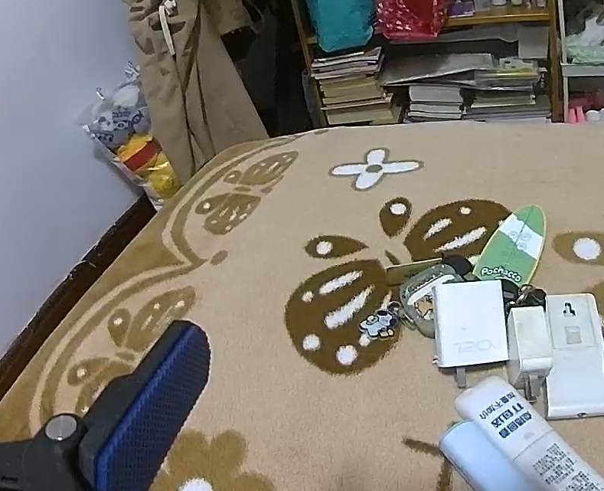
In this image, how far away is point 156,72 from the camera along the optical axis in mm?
1218

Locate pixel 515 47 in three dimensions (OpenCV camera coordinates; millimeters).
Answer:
(574, -543, 1120)

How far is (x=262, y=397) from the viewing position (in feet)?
1.221

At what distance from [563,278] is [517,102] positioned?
97.7 centimetres

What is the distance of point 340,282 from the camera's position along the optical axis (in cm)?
44.6

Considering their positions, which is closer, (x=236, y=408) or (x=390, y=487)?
(x=390, y=487)

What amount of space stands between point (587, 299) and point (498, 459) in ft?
0.526

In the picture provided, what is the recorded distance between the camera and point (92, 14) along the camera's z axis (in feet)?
4.009

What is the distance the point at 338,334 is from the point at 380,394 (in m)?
0.072

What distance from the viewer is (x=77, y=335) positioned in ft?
1.678

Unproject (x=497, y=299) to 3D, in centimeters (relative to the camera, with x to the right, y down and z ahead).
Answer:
(14.4, 4.3, 33.0)

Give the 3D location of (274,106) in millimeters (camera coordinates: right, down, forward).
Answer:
(-95, -429, 1443)

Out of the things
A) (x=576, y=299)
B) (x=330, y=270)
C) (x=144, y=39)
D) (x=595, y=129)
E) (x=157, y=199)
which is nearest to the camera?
(x=576, y=299)

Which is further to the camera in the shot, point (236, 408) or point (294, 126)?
point (294, 126)

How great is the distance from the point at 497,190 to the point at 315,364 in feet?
0.915

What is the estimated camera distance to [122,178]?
141.2cm

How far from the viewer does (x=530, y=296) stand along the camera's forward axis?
33.2 cm

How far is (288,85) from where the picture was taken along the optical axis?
54.62 inches

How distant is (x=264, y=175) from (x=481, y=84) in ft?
2.636

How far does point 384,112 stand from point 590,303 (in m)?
1.046

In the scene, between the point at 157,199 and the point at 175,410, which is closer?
the point at 175,410

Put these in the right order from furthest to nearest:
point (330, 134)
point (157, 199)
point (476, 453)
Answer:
point (157, 199), point (330, 134), point (476, 453)

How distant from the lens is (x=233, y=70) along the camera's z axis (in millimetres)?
1248
